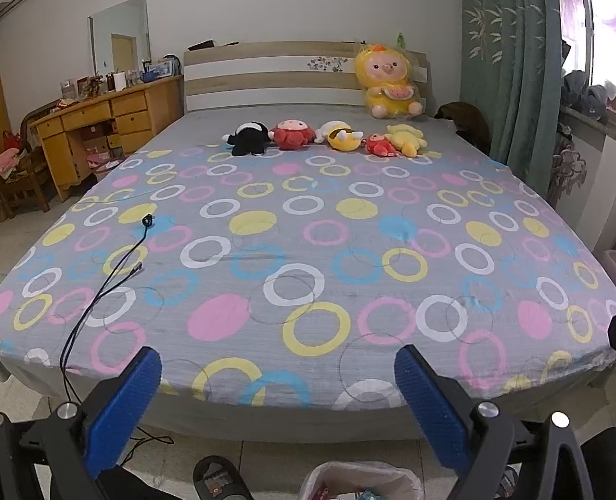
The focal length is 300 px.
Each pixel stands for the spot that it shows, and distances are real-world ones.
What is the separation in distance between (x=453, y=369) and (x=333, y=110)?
182.5 centimetres

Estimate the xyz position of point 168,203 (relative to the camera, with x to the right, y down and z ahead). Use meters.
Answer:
(-0.397, -0.139, 0.773)

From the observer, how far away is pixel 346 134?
1.065 metres

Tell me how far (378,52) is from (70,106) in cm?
221.7

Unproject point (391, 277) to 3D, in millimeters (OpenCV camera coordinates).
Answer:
(160, 50, 546)

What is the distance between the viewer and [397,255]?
601 mm

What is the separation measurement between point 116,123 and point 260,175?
1420 millimetres

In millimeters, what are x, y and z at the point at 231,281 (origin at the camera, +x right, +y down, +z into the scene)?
(-138, 56, 523)

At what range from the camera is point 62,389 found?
37.2 centimetres

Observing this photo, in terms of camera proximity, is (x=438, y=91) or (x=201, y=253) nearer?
(x=201, y=253)

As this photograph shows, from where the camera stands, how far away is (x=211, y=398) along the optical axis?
0.358 m

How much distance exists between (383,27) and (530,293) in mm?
2055

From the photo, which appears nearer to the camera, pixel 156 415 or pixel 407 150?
pixel 156 415

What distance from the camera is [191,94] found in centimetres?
187.3

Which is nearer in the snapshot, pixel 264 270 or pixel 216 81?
pixel 264 270

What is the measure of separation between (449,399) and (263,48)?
2.223 m

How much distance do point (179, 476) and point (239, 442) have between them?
199 millimetres

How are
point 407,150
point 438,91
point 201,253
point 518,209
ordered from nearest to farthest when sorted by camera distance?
point 201,253 → point 518,209 → point 407,150 → point 438,91

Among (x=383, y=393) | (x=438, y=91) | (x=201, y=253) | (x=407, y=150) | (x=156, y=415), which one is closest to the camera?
(x=383, y=393)

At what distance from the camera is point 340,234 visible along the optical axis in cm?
65.6

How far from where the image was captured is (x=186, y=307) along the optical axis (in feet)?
1.520

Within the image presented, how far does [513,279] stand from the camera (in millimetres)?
547

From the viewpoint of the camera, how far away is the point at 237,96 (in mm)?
1904
